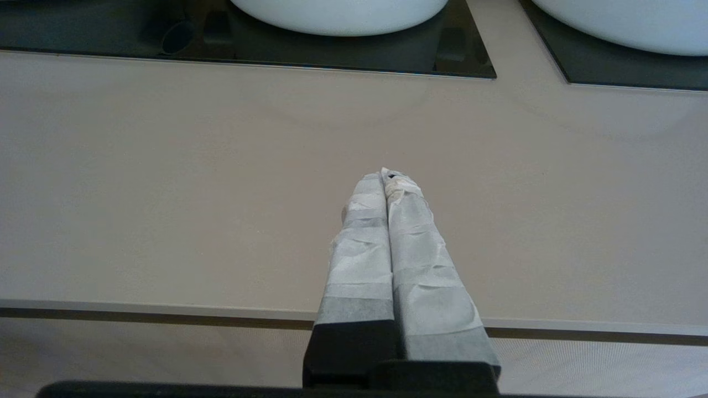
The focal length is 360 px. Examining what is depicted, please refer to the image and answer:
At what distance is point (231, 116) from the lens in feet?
1.010

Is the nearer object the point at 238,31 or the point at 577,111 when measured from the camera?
the point at 577,111

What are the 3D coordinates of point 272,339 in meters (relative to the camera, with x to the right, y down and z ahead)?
(-0.049, 0.082, 0.209)

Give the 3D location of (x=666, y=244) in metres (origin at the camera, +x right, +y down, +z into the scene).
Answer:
(0.217, 0.030, 0.245)

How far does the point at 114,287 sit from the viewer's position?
21.2 centimetres

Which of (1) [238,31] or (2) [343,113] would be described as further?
(1) [238,31]

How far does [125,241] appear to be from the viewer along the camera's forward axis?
9.10 inches

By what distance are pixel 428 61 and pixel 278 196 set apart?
22.4 centimetres

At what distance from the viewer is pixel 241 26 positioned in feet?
1.307

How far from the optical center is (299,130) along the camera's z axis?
0.300 metres

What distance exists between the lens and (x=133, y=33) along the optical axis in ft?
1.253

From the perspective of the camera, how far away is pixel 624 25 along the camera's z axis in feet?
1.207

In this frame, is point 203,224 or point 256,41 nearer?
point 203,224

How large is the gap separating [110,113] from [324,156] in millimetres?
194

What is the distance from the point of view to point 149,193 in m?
0.255

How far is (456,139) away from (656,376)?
0.208 metres

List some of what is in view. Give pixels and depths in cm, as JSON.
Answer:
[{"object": "beige counter", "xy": [166, 177], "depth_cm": 26.5}]
